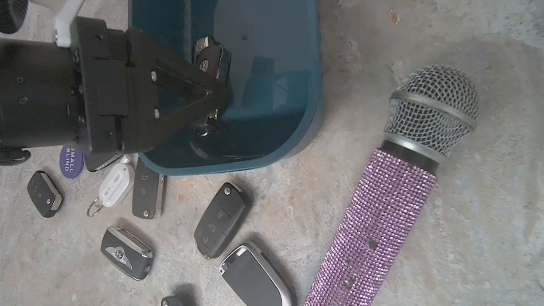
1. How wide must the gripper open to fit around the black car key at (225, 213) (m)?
0.035
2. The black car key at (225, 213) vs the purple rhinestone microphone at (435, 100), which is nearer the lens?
purple rhinestone microphone
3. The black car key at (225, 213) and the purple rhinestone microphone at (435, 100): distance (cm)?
18.0
